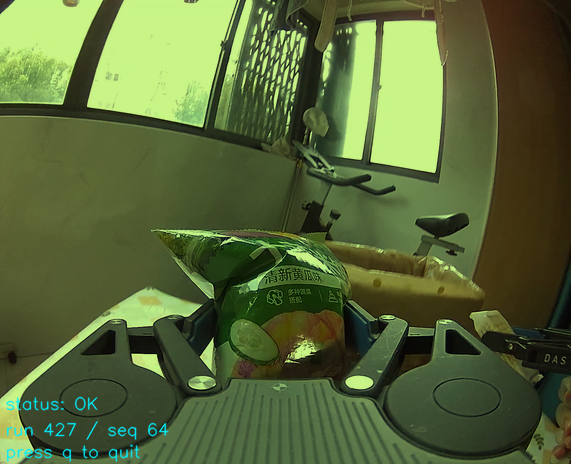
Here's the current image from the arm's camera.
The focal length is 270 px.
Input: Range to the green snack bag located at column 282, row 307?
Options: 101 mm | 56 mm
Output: 101 mm
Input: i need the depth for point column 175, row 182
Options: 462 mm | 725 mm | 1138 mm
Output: 1138 mm
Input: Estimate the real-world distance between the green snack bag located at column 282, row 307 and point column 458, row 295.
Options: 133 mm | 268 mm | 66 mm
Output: 268 mm
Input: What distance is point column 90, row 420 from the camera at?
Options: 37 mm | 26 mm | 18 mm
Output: 37 mm
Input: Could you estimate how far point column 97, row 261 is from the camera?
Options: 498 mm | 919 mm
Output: 919 mm
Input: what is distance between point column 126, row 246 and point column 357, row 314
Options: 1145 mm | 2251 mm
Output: 1145 mm
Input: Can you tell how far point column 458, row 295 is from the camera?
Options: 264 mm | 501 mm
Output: 264 mm
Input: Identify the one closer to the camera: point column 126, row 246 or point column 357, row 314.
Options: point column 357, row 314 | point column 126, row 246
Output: point column 357, row 314
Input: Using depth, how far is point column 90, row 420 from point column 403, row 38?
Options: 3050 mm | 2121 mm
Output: 2121 mm
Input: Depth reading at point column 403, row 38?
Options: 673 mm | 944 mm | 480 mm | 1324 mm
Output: 1324 mm
